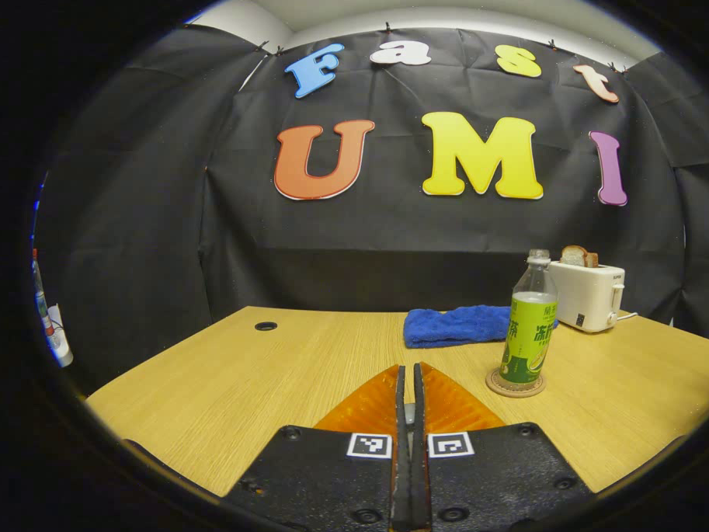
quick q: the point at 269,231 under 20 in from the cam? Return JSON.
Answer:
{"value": false}
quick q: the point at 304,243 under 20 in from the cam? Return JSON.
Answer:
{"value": false}
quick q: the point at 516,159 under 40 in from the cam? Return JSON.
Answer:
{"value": true}
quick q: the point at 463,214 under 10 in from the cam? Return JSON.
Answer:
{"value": false}
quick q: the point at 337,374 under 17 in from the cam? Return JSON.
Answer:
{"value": true}
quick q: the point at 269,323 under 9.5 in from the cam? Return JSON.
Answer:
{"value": false}
